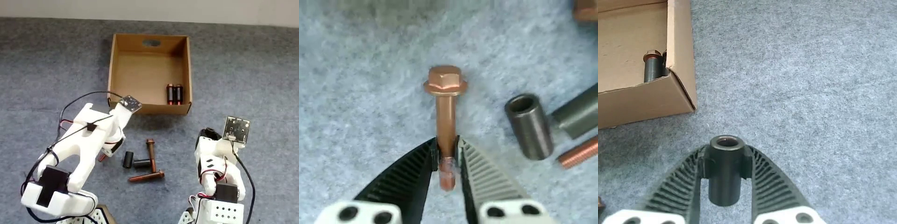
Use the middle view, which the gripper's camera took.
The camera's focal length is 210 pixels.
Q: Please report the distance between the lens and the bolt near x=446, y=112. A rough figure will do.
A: 10 centimetres
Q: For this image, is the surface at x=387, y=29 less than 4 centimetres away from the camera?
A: no
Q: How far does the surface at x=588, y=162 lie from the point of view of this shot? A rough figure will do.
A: 14 centimetres
